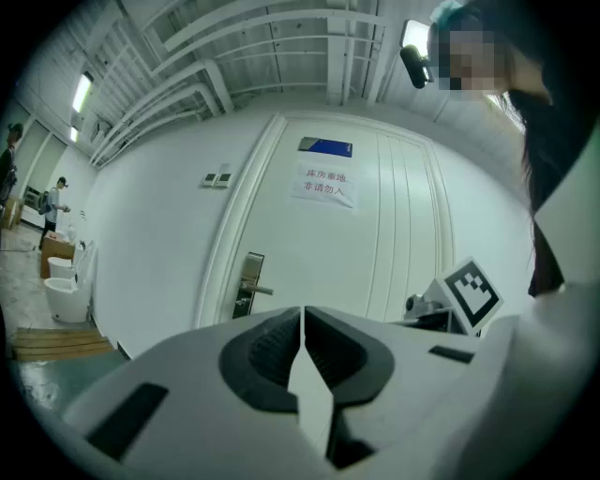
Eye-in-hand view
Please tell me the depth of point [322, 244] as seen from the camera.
55 cm

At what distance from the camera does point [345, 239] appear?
55 cm

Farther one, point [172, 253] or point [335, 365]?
point [172, 253]

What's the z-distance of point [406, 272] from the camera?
50 cm

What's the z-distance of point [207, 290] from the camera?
52 cm

